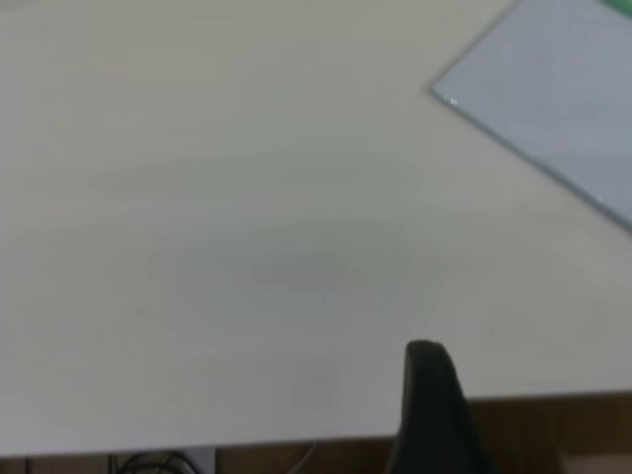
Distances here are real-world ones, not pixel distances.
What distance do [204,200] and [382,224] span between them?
16.1 cm

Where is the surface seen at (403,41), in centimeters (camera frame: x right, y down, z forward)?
(8.2, -20.7, 62.0)

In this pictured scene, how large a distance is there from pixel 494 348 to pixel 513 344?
0.016 meters

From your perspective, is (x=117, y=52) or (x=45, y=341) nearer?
(x=45, y=341)

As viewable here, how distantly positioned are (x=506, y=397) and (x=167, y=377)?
266 millimetres

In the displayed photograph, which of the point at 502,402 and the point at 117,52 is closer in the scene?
the point at 502,402

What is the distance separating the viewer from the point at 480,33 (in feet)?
2.053

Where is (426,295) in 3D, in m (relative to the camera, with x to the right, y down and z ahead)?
(0.087, 0.043, 0.508)

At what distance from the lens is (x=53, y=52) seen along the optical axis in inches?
24.10

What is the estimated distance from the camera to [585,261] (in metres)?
0.521

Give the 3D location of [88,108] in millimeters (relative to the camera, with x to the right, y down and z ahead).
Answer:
(-224, -131, 584)

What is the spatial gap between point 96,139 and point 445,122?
33.0 centimetres

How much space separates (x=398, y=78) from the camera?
60.2 cm

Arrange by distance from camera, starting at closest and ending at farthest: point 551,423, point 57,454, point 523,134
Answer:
point 57,454 < point 523,134 < point 551,423

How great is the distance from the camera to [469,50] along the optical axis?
61.5cm

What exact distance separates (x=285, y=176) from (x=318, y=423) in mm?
221

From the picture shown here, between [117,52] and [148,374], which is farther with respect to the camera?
[117,52]

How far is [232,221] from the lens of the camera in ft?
1.757

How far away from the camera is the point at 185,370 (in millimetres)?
482

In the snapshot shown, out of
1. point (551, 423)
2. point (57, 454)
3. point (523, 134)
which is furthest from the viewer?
point (551, 423)

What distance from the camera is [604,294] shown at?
0.509 m

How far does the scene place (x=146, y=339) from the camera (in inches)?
19.35

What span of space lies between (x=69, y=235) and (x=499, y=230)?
14.74 inches
